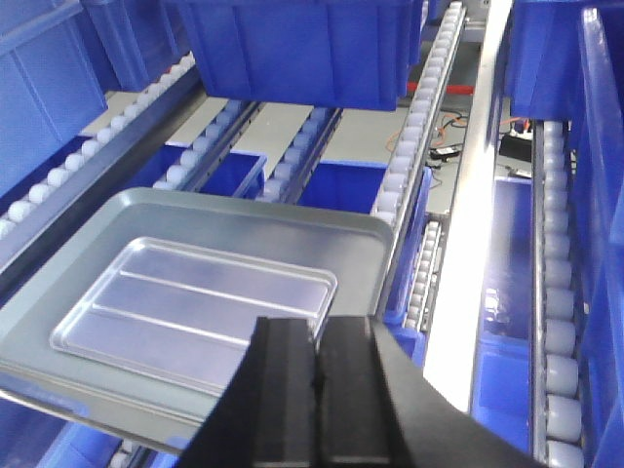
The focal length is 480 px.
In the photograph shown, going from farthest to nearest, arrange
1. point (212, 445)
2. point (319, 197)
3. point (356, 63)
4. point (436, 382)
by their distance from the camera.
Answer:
point (319, 197) > point (356, 63) > point (436, 382) > point (212, 445)

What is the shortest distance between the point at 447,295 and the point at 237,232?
235mm

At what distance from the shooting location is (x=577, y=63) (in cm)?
57.9

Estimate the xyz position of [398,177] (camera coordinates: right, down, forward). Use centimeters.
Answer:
(10.7, -5.0, 59.6)

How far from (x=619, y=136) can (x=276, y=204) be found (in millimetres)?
329

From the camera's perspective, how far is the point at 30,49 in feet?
2.02

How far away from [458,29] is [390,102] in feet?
1.20

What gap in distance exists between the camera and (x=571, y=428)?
35.9 cm

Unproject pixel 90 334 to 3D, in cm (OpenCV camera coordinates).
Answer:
(-19.5, 10.3, 43.0)

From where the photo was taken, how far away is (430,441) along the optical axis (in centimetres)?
7.0

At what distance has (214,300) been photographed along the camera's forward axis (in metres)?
0.45

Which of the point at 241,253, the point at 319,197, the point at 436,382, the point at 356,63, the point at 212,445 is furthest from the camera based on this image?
the point at 319,197

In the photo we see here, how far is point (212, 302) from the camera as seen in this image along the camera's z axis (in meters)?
0.45

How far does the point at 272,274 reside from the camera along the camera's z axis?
47.2cm

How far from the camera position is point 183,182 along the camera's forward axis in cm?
62.7

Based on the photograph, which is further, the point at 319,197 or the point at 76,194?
the point at 319,197

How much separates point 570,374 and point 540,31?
39.1 centimetres

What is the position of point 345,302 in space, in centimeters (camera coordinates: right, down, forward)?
(3.1, 7.7, 44.2)

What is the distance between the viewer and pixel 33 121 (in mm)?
639

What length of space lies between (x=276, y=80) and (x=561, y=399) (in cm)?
54.9

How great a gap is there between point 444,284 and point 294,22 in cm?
41.2

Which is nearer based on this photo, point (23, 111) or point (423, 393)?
point (423, 393)
